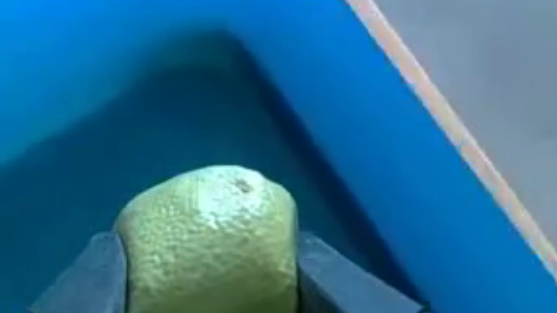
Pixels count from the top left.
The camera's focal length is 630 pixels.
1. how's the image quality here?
It's soft and low-res, with a bright glare spot on the object in front.
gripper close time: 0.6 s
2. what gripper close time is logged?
The logged gripper close time is 0.6 s.
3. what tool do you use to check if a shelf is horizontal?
a spirit level
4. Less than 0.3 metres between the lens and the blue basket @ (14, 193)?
Yes
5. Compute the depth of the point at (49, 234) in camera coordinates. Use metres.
0.171
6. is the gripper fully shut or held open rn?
It's held partly open, with its fingers on either side of an object.
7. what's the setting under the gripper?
a blue box or bin with a pale rim
